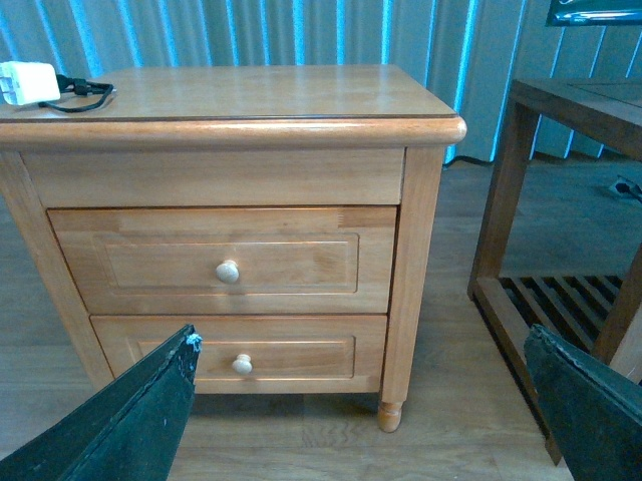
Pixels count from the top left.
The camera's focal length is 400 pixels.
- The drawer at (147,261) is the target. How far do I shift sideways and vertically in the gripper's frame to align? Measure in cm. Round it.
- Left 21 centimeters; down 17 centimeters.
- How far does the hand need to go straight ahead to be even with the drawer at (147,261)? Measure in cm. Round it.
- Roughly 30 centimeters.
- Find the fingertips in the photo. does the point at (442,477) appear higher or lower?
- Lower.
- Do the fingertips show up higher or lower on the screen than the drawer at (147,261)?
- Lower.
